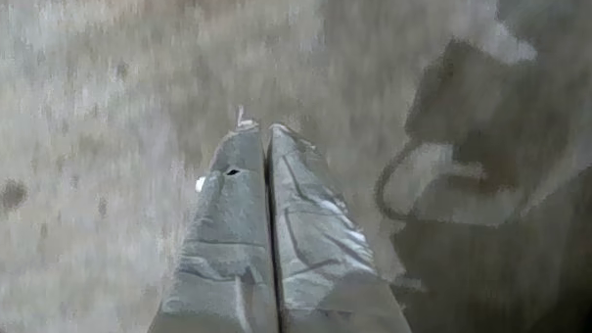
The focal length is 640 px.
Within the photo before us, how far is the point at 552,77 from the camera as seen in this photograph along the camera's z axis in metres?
0.521

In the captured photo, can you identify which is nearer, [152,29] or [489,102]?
[152,29]

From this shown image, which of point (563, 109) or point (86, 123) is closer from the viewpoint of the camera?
point (86, 123)

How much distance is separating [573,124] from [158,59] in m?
0.328

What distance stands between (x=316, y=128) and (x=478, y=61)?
0.133 meters

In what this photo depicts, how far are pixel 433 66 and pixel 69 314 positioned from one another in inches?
14.04

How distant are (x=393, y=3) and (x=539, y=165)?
0.569ft

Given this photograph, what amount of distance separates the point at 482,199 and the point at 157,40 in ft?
0.945

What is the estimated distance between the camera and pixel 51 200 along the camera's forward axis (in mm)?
491

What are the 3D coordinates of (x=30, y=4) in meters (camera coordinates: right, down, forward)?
(-0.205, -0.125, 0.465)

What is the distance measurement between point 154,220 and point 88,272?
71 mm

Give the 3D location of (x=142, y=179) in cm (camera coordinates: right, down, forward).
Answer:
(-12.5, 1.1, 49.7)

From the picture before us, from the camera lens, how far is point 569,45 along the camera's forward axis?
0.518 metres

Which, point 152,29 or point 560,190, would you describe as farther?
point 560,190

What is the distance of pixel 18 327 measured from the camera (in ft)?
1.661

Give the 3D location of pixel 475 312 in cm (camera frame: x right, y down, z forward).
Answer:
(14.5, 12.2, 55.2)

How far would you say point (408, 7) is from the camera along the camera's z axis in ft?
1.636

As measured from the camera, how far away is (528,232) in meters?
0.542

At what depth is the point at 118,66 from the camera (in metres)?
0.480

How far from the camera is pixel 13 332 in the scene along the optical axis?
507 mm

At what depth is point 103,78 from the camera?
18.91 inches
